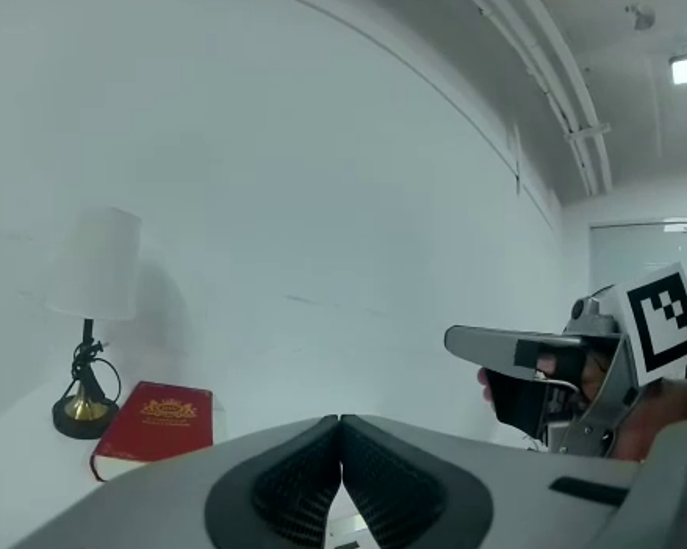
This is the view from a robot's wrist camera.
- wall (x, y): 299,144
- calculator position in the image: calculator not visible
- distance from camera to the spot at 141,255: 417 millimetres
